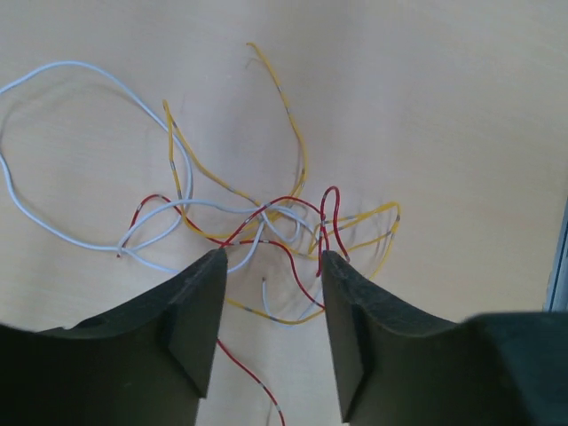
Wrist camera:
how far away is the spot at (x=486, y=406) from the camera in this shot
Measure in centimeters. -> 3.4 cm
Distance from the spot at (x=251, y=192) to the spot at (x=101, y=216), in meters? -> 0.082 m
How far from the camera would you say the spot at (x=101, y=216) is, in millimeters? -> 186 mm
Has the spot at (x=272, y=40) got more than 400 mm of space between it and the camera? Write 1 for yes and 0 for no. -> 0
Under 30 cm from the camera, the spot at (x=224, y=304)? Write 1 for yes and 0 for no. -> 1
